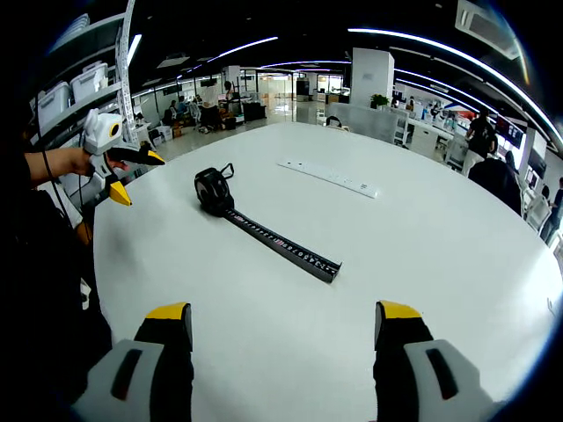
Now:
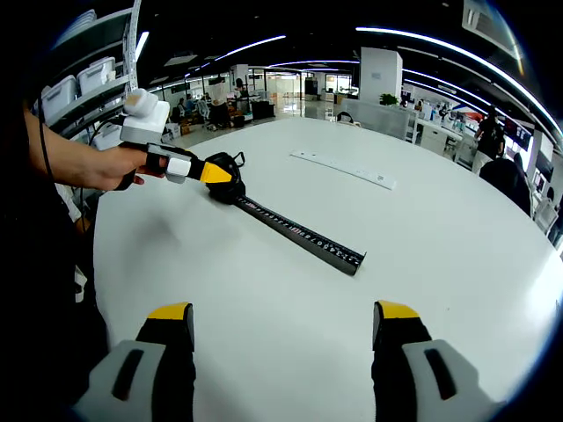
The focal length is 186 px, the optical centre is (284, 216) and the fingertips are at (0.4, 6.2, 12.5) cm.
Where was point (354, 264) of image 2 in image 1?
[330, 273]
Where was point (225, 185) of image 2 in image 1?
[215, 200]
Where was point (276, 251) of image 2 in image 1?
[261, 261]
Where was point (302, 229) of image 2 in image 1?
[284, 241]
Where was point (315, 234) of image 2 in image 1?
[296, 245]
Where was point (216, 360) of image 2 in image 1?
[211, 361]
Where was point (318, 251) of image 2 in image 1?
[299, 262]
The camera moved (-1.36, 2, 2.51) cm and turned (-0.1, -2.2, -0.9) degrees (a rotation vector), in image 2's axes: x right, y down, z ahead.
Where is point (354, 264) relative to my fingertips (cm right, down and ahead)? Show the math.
Same point in image 1: (330, 273)
Lens distortion: too large to triangulate
Estimated depth ~ 20.9 cm
Right of the camera ~ 8.4 cm
Down from the camera ~ 5.8 cm
Offset = (right, down, depth) - fingertips = (8.4, 5.8, 20.9) - (0.4, 6.2, 12.5) = (8.0, -0.4, 8.4) cm
Would the fingertips close on that exact spot? no
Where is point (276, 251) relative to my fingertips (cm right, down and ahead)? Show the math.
Same point in image 1: (261, 261)
Lens distortion: small
Without the rotation = (261, 261) rotated by (0.1, 2.2, 0.9) degrees = (268, 260)
Disparity in y = 260 - 251 = 9 px, too small to triangulate
Estimated depth ~ 24.7 cm
Right of the camera = (x - centre x) * depth / focal length = (276 - 284) * 24.7 / 186 = -1.1 cm
Down from the camera = (y - centre y) * depth / focal length = (251 - 216) * 24.7 / 186 = 4.6 cm
Offset = (right, down, depth) - fingertips = (-1.1, 4.6, 24.7) - (0.4, 6.2, 12.5) = (-1.5, -1.6, 12.2) cm
Would the fingertips close on that exact spot? no
